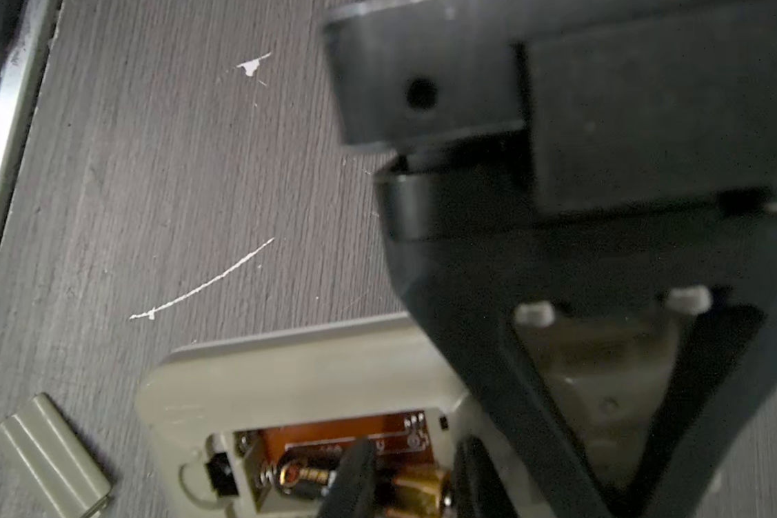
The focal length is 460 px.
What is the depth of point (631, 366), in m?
0.090
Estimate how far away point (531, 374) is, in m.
0.078
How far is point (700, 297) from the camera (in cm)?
6.5
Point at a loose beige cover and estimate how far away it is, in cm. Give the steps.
Pixel: (54, 454)
Edges: (17, 409), (96, 515)
Size in pixels = sqrt((96 - 17)**2 + (515 - 409)**2) = 132 px
Physical size ~ 6.0 cm
Depth = focal length * physical size / size in pixels = 460 * 6.0 / 132 = 20.9 cm
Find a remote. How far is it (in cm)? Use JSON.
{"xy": [290, 373], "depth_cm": 10.3}
